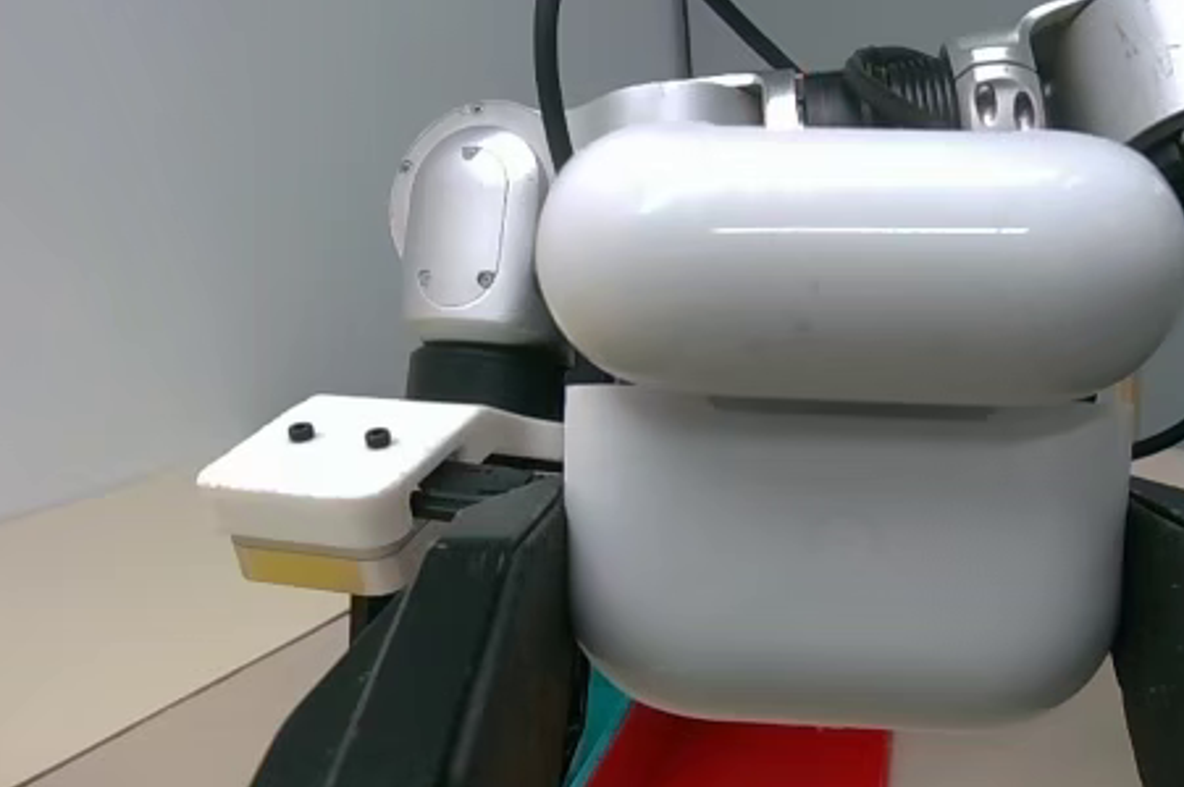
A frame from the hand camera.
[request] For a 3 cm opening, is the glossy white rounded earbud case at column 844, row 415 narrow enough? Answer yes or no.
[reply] no
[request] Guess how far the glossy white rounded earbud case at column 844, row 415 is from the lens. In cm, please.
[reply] around 8.7 cm
